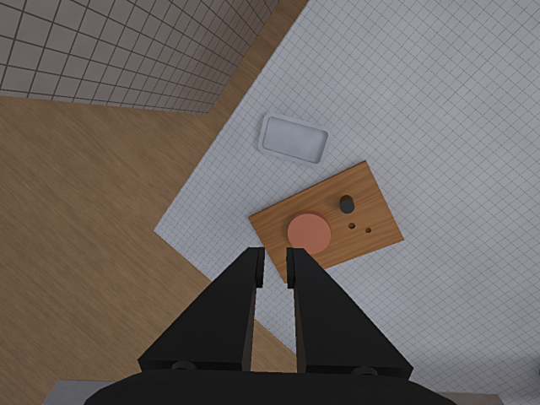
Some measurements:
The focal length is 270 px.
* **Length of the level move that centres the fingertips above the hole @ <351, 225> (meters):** 0.079
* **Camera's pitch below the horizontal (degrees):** 69
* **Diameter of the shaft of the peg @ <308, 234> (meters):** 0.052
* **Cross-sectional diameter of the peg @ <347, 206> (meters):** 0.016
